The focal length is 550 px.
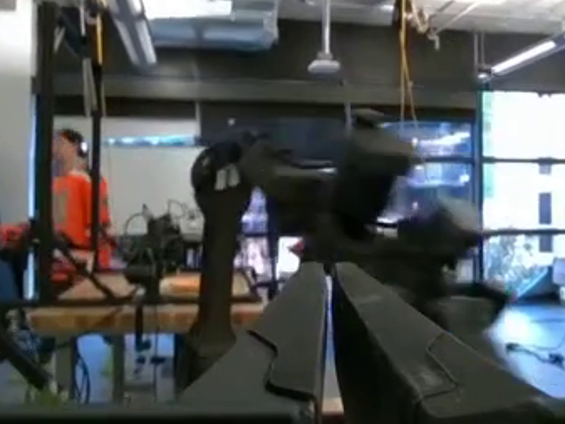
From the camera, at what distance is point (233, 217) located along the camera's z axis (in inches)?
28.40

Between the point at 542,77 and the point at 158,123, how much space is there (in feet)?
12.097

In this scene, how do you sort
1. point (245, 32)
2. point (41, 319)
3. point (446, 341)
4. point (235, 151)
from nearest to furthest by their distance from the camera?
1. point (446, 341)
2. point (235, 151)
3. point (41, 319)
4. point (245, 32)

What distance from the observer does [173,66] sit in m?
4.914

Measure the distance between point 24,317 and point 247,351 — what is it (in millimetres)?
2026

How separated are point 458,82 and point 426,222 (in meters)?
5.189

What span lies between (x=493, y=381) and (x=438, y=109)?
5376 millimetres

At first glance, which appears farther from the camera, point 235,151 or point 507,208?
point 507,208

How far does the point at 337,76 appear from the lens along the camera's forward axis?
16.630ft

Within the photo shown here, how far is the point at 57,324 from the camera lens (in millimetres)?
1838

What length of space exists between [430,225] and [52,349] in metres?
1.718

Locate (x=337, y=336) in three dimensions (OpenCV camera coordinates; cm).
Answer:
(1.0, 2.1, 9.4)

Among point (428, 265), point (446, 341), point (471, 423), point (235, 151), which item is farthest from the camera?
point (235, 151)

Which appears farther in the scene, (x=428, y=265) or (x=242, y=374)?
(x=428, y=265)

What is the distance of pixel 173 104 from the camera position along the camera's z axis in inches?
193.24

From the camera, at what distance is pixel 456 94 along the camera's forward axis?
16.912 feet

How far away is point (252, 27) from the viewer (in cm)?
474.6

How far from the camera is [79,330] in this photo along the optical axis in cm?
184.8

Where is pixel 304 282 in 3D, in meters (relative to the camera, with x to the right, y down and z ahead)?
(0.004, 0.012, 0.094)

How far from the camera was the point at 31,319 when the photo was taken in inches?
72.39

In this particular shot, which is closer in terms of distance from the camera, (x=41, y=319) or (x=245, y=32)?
(x=41, y=319)

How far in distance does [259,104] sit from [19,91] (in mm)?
2054

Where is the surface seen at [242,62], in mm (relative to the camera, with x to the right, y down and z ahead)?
(-369, -1376, 4984)
